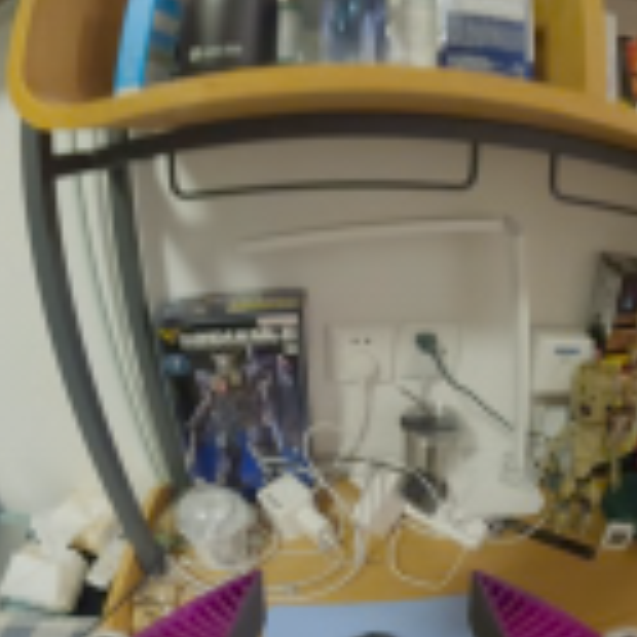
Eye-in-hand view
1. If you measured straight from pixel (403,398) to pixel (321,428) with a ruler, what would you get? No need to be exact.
14 cm
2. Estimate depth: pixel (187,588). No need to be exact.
50 cm
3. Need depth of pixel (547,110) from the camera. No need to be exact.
26 cm
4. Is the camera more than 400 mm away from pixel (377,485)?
Yep
